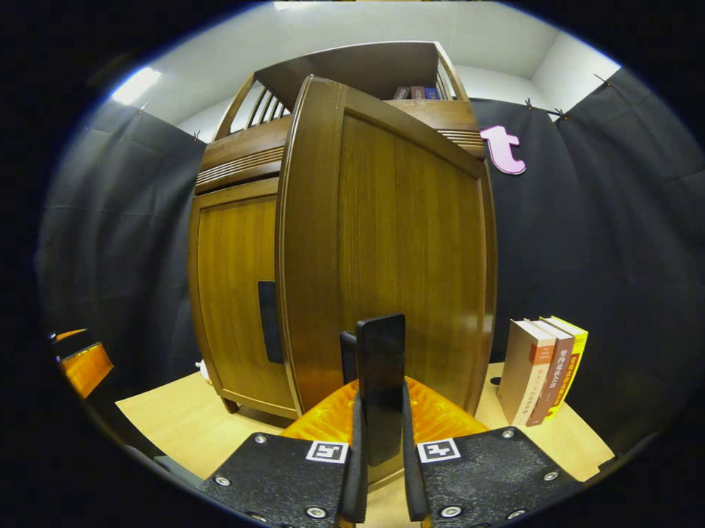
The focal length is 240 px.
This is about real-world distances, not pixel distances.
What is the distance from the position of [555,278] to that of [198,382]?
141.8cm

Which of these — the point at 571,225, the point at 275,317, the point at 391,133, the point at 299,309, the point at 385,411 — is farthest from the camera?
the point at 571,225

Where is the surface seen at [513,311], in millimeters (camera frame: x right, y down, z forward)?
(625, 211, 745)

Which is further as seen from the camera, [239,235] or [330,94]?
[239,235]

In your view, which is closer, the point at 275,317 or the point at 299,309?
the point at 299,309

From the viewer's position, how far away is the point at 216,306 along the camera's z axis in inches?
16.29

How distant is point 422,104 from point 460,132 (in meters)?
0.100

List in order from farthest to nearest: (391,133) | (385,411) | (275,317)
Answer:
(275,317) → (391,133) → (385,411)

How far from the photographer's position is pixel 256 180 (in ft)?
1.333

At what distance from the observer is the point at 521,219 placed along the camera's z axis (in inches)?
29.01

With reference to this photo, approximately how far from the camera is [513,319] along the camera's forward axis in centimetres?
74.4

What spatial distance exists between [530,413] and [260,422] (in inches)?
26.20

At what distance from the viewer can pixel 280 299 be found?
0.460ft

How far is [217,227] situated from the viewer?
1.348 feet

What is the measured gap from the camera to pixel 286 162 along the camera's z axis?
13.6 cm

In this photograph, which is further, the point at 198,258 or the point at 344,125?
the point at 198,258

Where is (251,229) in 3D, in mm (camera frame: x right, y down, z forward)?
(-184, -70, 394)

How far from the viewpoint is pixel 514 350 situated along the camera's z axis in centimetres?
44.0

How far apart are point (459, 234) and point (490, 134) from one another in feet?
3.026

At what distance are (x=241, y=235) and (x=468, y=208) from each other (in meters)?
0.379

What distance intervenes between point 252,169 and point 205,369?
70.5cm

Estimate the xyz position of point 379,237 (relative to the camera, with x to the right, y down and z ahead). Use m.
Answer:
(0.021, -0.024, 0.180)

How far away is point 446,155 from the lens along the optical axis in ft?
0.784
